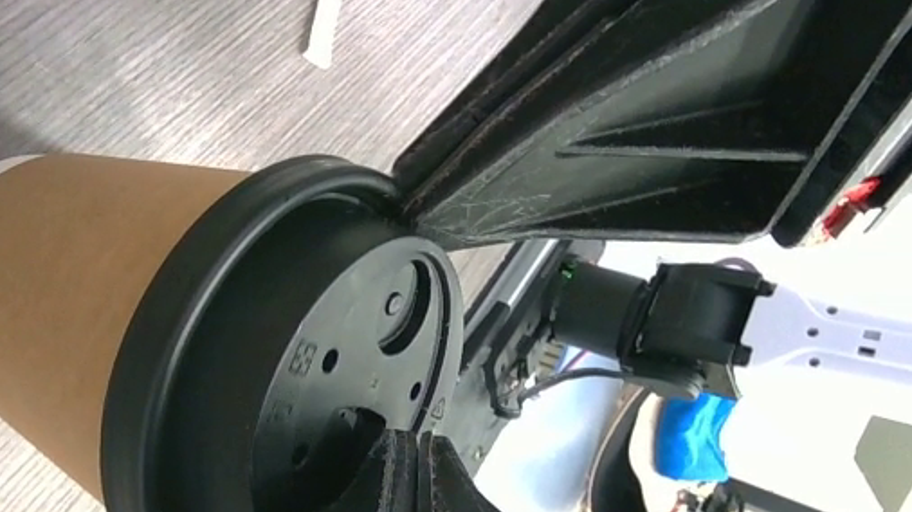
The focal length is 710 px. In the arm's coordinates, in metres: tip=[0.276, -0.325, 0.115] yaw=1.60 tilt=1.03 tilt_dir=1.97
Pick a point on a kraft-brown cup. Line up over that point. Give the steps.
Kraft-brown cup: at (38, 258)
Spot straight below the gripper: (94, 310)
Error right in the image ≈ -0.036 m
Error up in the image ≈ 0.042 m
Image right, in the arm's axes = (cos(yaw), sin(yaw)) = (cos(1.60), sin(1.60)) = (-0.029, 1.000)
Image up, in the arm's axes = (-sin(yaw), cos(yaw)) = (-1.000, -0.029)
Move = error right · image right + error up · image up = -0.036 · (-0.029, 1.000) + 0.042 · (-1.000, -0.029) = (-0.041, -0.037) m
Goal = tip + move = (0.276, -0.325) + (-0.041, -0.037) = (0.235, -0.362) m
Distance to move = √((-0.041)² + (-0.037)²) = 0.055 m
Already lined up (within 0.02 m)? 0.055 ≥ 0.02, so no
